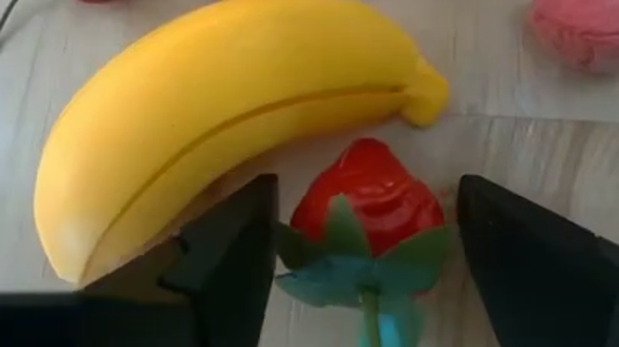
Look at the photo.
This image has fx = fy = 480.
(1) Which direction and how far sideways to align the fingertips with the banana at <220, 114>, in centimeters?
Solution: Close to 3.0 cm left.
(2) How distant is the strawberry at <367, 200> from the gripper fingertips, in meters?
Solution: Close to 0.014 m.
